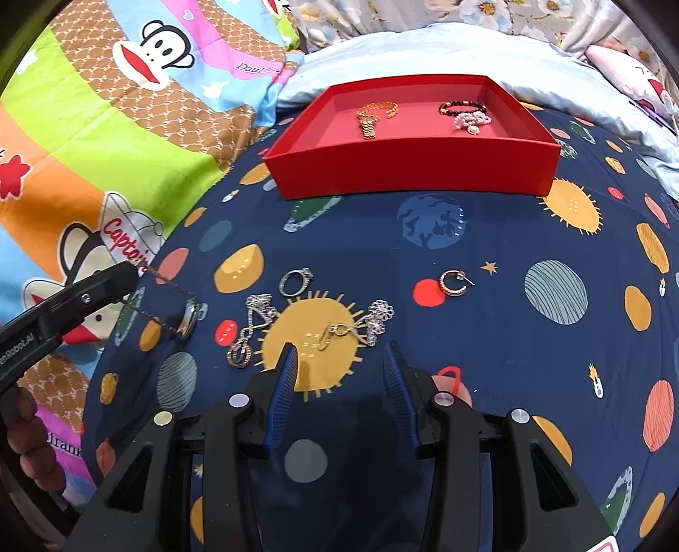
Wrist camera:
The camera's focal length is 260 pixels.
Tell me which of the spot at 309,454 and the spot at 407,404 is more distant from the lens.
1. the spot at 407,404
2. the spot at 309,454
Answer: 2
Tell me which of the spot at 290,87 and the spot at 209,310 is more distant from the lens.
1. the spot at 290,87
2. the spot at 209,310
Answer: 1
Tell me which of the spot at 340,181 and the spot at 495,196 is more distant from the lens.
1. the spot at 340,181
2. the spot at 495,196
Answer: 1
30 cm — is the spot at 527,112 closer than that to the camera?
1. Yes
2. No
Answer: 1
